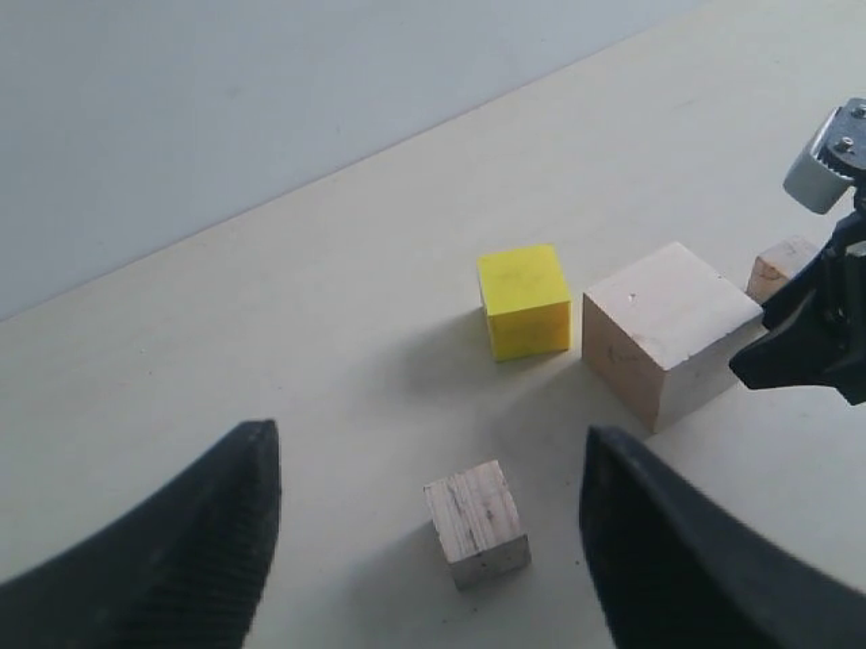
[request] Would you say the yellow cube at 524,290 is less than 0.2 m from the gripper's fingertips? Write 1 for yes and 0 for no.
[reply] 0
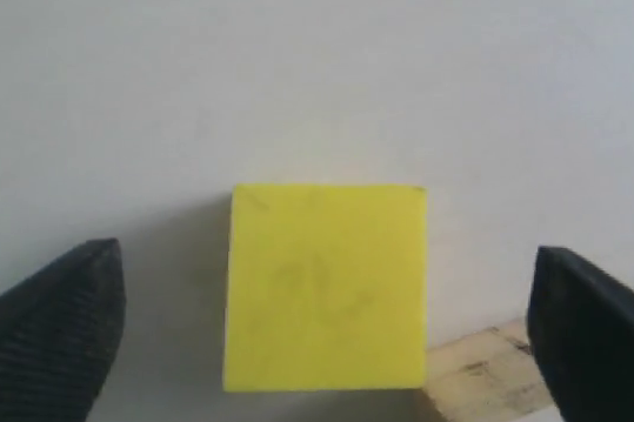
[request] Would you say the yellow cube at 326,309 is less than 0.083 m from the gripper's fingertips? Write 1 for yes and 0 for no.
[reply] 1
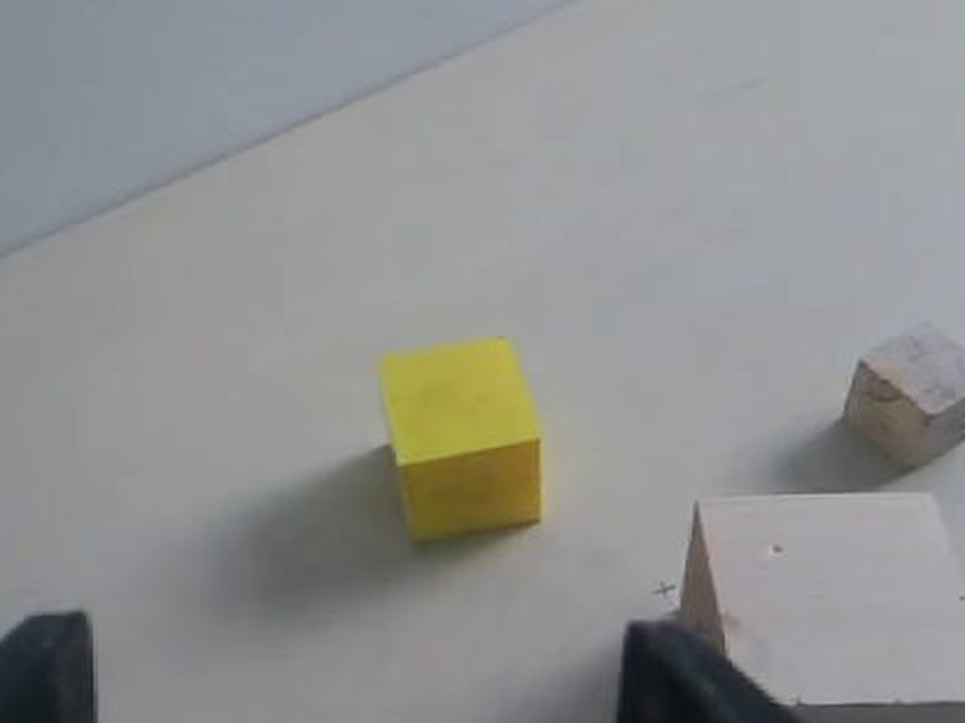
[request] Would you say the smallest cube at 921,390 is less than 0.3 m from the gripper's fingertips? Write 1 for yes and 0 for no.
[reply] 0
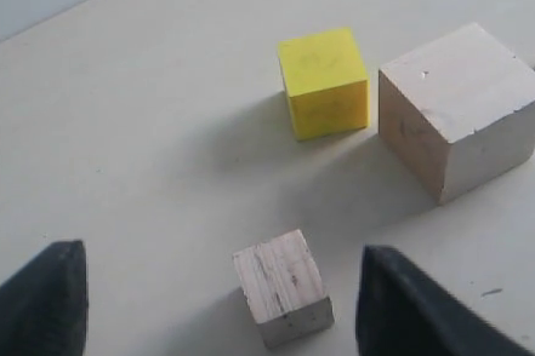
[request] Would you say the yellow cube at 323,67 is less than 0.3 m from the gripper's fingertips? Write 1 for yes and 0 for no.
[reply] 0
